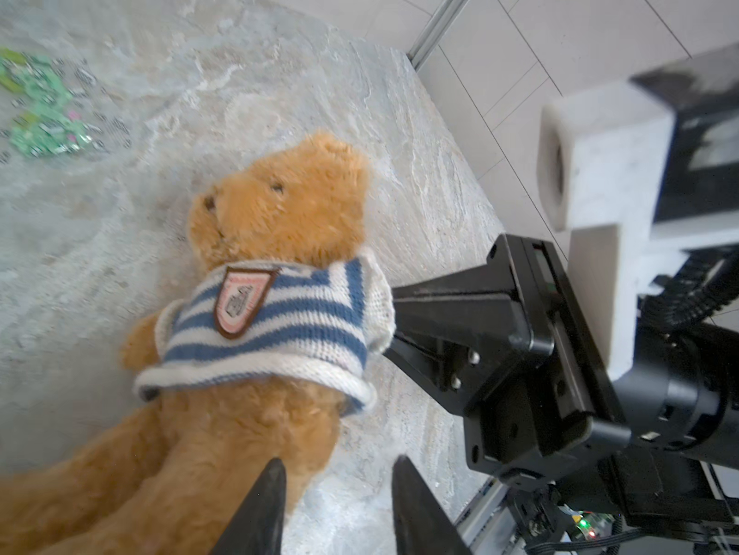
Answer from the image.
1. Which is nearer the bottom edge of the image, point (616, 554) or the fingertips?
point (616, 554)
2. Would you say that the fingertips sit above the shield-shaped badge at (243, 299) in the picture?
no
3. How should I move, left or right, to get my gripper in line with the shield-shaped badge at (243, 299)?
left
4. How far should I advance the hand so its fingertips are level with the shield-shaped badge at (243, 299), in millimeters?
72
